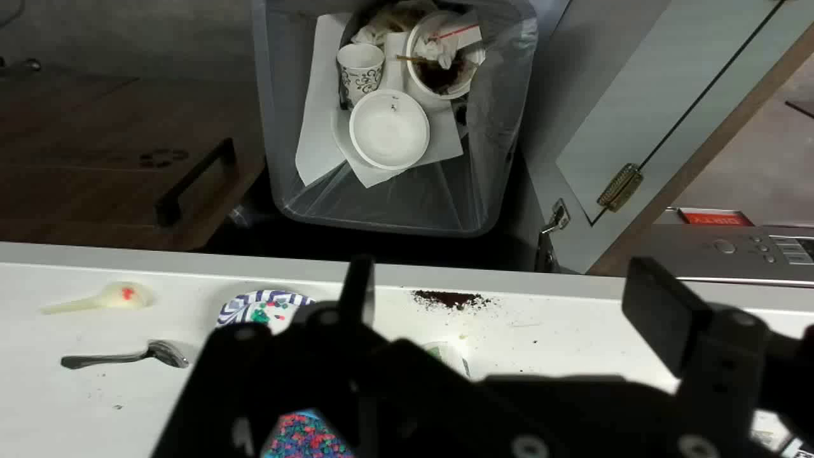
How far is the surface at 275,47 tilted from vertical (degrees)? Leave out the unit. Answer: 18
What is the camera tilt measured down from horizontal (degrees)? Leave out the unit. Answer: 57
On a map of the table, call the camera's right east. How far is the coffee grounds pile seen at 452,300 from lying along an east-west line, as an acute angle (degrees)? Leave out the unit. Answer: 1
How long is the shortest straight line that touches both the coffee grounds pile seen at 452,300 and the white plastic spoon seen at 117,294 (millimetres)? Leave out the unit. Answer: 291
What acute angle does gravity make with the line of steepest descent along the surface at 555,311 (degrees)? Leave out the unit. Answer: 90
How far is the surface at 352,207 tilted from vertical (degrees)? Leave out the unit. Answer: 15
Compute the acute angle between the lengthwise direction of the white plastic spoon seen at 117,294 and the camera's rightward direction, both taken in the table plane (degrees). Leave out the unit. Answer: 10
